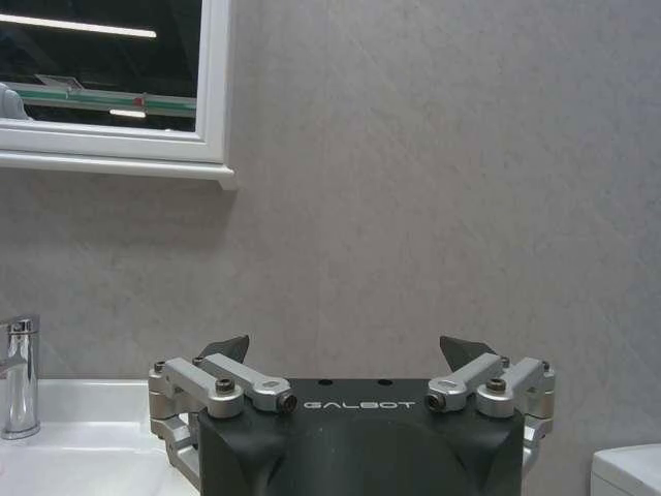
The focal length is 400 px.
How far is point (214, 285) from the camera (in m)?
0.77
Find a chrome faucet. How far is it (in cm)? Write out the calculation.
Location: (22, 362)
Edges: (20, 316), (20, 438)
Apparent size = 438 - 316 = 122 px
True size ~ 19.5 cm
Depth = focal length * true size / apparent size = 400 * 19.5 / 122 = 63.9 cm
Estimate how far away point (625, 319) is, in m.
0.88
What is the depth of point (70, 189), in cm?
73.9
